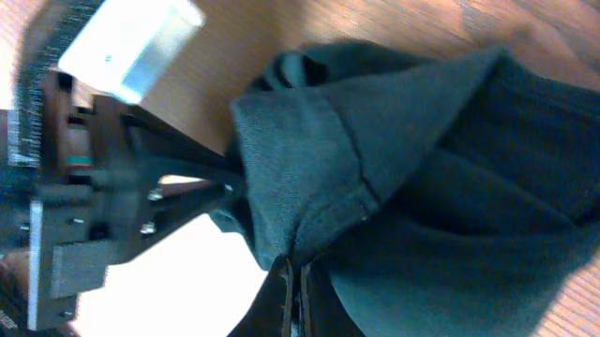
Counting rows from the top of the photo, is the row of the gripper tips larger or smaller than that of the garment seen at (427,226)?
Larger.
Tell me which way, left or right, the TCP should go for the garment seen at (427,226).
Right.
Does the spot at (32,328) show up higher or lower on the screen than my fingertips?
Lower.
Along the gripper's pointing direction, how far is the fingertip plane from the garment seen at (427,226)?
1.6 in.
